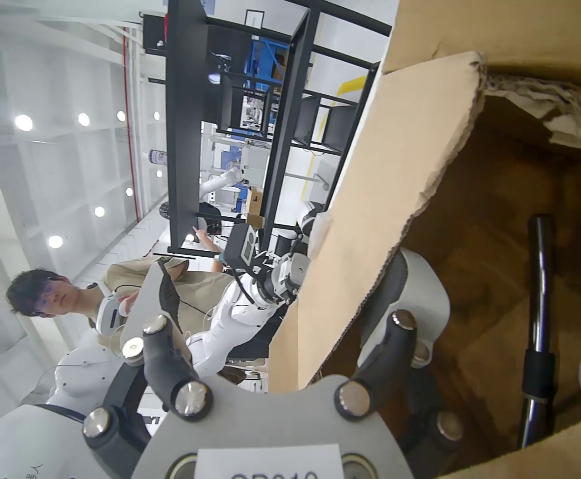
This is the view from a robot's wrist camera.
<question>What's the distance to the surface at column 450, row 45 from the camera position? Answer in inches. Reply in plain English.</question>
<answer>Roughly 3.3 inches from the viewpoint.</answer>
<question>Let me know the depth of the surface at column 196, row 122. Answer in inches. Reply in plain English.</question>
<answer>29.3 inches, roughly.</answer>
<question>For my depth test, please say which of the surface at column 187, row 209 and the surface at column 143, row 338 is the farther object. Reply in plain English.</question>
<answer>The surface at column 187, row 209 lies farther out.</answer>
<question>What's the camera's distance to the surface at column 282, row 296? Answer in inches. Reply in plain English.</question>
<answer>14.0 inches from the camera.</answer>
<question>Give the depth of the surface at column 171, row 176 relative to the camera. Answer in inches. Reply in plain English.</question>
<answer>About 24.9 inches.</answer>
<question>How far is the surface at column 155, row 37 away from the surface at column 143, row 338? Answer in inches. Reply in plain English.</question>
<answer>Looks like 147.7 inches.</answer>
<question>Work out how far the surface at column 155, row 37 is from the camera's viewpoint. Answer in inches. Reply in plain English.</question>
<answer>It's roughly 95.9 inches from the lens.</answer>
